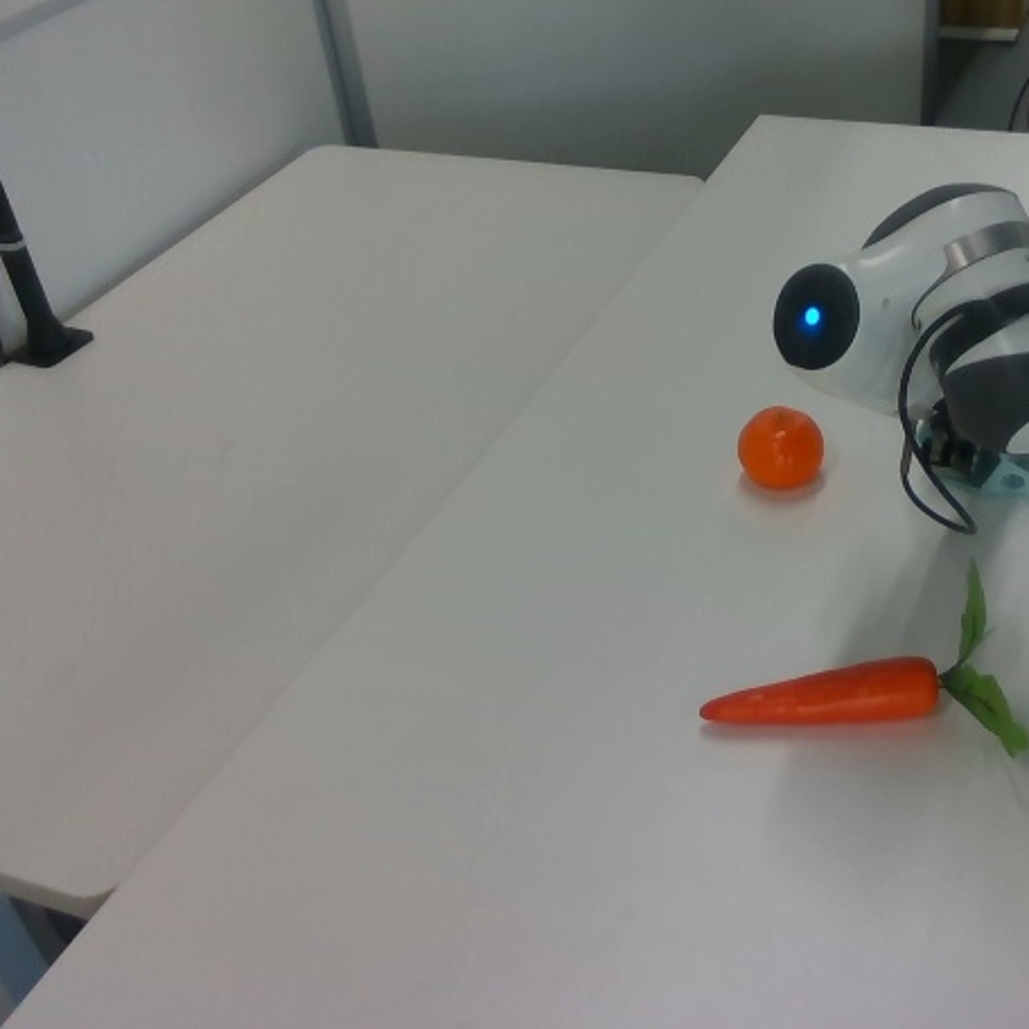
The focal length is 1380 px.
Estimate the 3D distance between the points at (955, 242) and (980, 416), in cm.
11.1
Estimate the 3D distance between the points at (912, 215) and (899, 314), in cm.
6.6
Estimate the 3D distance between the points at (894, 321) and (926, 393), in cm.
10.2
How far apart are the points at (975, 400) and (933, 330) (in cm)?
5.8
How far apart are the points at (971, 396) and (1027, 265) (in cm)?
8.9
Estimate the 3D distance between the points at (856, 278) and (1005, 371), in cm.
10.9
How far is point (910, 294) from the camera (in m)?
0.873
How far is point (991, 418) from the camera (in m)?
0.851
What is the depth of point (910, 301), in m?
0.881
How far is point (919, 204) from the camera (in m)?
0.895
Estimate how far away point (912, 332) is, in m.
0.911
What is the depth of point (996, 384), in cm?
84.2
